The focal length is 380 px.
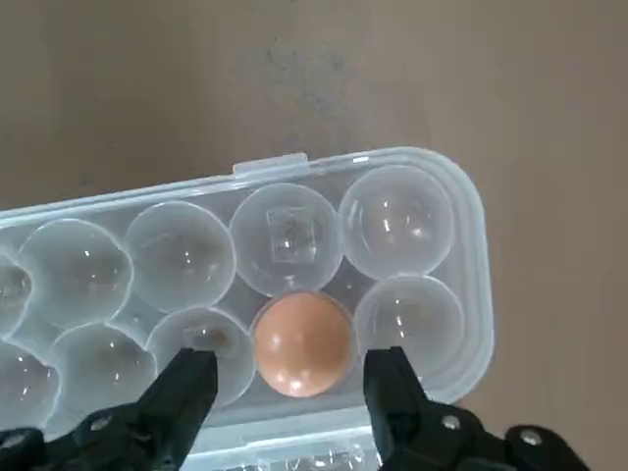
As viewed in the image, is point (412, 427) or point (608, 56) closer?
point (412, 427)

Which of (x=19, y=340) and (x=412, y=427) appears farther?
(x=19, y=340)

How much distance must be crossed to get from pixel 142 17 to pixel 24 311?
5.82 inches

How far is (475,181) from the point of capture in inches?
7.34

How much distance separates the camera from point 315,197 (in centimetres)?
16.3

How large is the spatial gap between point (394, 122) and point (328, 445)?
152mm

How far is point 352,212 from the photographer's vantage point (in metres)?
0.168

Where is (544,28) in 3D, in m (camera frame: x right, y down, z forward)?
(0.107, -0.099, 0.177)

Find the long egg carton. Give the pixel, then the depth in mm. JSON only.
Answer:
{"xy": [432, 182], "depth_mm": 156}

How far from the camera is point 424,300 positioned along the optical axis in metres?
0.174

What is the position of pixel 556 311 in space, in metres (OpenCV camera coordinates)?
(0.124, 0.037, 0.194)

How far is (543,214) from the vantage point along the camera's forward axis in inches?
7.40

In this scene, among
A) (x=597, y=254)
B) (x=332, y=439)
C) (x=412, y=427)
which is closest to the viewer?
(x=412, y=427)

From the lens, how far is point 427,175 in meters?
0.155

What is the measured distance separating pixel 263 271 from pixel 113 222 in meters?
0.068

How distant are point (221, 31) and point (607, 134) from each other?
0.193m

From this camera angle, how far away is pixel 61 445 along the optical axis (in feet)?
0.276

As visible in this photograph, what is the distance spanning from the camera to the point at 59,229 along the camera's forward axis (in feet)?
0.539
